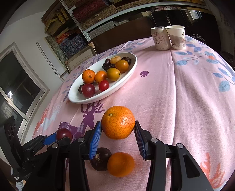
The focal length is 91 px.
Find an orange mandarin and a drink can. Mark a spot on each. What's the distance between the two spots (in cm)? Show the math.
Orange mandarin: pixel (118, 122), depth ~ 10.3 cm
Drink can: pixel (160, 39), depth ~ 23.8 cm
Gap across the image ~ 27.9 cm
Depth gap = 23.8 - 10.3 = 13.5 cm
Distance = sqrt(gap across the image**2 + depth gap**2) = sqrt(27.9**2 + 13.5**2) = 31.0 cm
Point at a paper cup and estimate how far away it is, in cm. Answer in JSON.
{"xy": [176, 36], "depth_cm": 19.0}
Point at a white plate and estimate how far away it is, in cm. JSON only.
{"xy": [129, 76], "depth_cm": 20.3}
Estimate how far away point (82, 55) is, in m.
1.158
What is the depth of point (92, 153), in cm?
6.7
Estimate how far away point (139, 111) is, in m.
0.162
